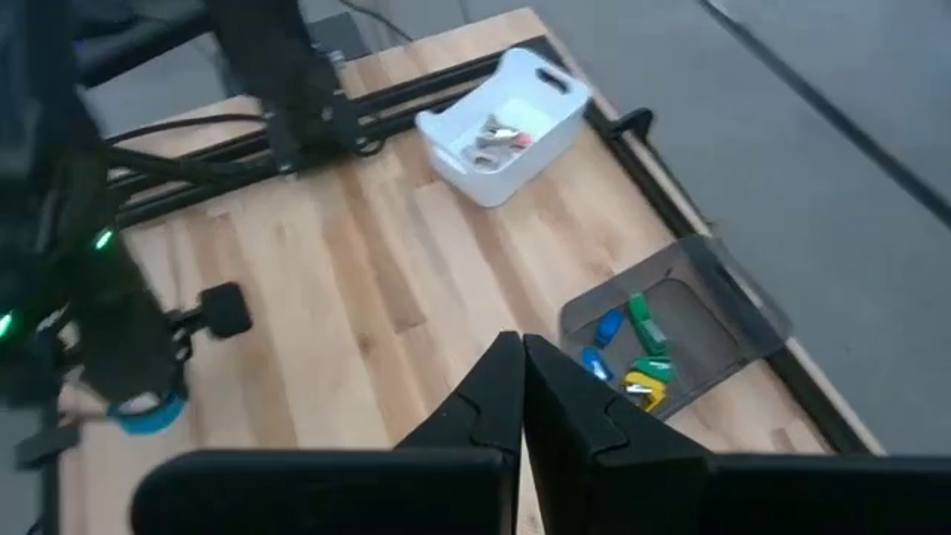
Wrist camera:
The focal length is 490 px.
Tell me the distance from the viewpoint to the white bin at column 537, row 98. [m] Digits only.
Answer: 0.684
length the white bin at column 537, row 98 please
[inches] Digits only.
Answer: 8.3
